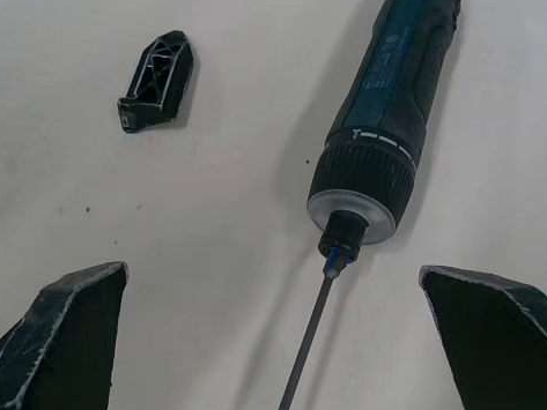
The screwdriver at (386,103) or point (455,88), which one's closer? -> The screwdriver at (386,103) sits closer.
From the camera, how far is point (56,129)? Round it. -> Maybe 23 cm.
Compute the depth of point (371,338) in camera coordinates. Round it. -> About 17 cm from the camera.
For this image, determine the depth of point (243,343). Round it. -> It's about 17 cm away.
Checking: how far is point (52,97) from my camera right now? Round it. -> Approximately 24 cm.
